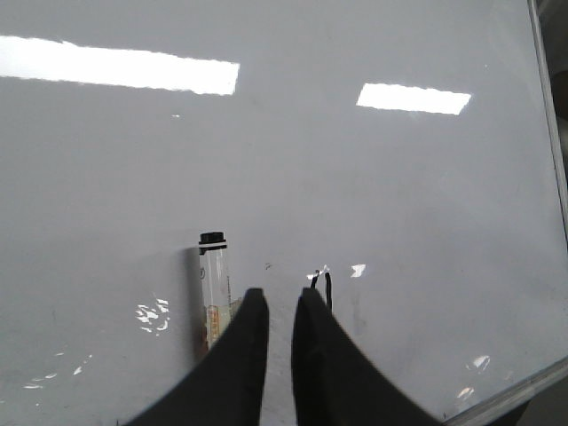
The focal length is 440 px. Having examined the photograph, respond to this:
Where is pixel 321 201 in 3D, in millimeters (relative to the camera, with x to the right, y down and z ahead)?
(27, 5, 316)

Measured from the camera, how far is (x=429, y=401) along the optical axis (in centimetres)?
36.3

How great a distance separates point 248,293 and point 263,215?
18.0 centimetres

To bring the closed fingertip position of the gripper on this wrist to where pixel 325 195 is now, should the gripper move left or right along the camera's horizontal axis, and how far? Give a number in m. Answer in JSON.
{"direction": "right", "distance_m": 0.030}

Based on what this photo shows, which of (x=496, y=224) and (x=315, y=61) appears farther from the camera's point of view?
(x=496, y=224)

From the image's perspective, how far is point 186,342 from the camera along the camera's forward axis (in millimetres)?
251

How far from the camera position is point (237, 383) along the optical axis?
0.071 metres

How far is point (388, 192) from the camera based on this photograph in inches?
13.96

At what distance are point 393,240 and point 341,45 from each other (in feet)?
0.522

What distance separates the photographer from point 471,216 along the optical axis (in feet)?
1.374

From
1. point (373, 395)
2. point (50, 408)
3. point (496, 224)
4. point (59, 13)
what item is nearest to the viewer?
point (373, 395)

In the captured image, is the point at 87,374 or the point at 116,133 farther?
the point at 116,133

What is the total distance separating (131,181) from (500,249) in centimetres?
36.9

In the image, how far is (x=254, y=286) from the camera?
279 millimetres

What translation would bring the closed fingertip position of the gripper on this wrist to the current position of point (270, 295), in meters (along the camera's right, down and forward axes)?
(-0.009, 0.033, 0.169)

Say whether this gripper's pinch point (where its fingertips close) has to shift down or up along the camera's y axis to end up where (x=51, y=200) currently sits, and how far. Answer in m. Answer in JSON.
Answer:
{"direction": "up", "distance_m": 0.030}

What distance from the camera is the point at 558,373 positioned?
48.4 centimetres

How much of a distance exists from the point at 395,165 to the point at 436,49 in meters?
0.133

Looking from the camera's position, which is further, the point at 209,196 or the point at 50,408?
the point at 209,196

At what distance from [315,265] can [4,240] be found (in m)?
0.185

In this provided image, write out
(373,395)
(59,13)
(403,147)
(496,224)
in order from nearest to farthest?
1. (373,395)
2. (59,13)
3. (403,147)
4. (496,224)

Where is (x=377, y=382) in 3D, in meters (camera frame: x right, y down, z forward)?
(0.016, 0.031, 0.074)

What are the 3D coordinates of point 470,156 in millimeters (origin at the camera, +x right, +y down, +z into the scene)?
(181, -37, 428)

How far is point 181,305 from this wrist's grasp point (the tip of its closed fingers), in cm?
15.1

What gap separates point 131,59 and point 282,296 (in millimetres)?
173

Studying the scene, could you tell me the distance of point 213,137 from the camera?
274 millimetres

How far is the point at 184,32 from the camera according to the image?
27.1 cm
